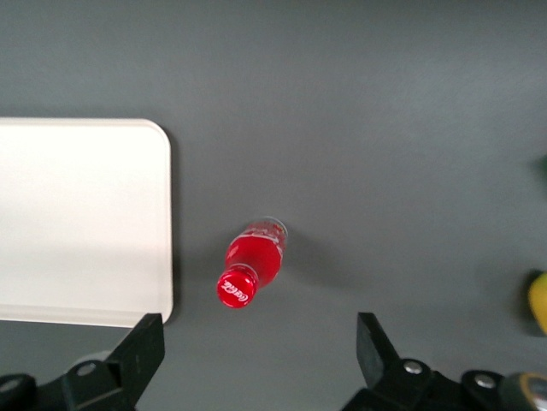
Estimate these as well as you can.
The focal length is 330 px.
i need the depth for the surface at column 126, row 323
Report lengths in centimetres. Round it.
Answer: Around 43 cm
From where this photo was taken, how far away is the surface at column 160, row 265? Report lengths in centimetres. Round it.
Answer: Around 43 cm
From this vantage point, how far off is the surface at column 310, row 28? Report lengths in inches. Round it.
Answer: Around 15 in
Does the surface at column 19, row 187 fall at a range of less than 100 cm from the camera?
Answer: Yes
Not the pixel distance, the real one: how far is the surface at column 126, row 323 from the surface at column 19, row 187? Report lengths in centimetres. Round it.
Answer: Around 23 cm
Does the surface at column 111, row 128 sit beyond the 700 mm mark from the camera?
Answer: No
